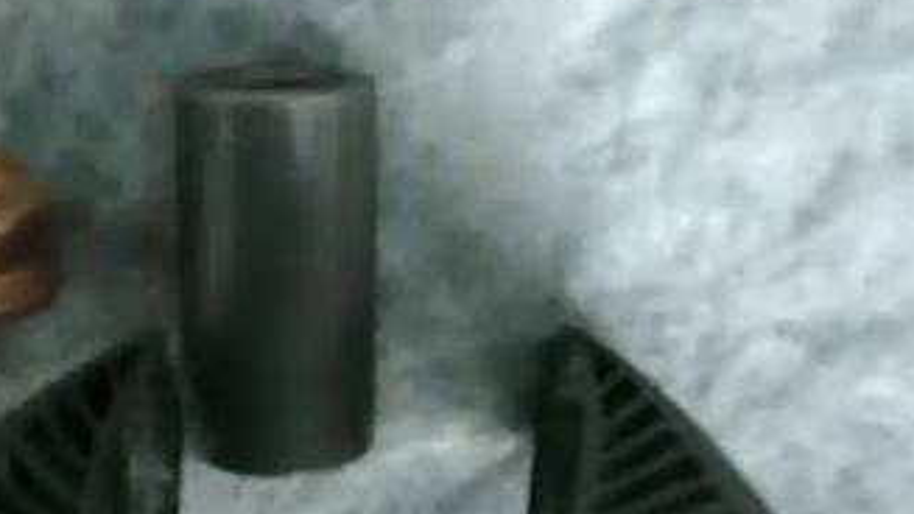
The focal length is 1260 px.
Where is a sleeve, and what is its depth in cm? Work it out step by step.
Location: (278, 263)
Endpoints: (276, 65), (276, 476)
Apparent size = 476 - 65 = 411 px
Actual size ≈ 4.0 cm
Depth = focal length × actual size / apparent size = 1260 × 4.0 / 411 = 12.3 cm
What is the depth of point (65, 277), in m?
0.138
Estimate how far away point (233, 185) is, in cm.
11.7
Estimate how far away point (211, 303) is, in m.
0.121
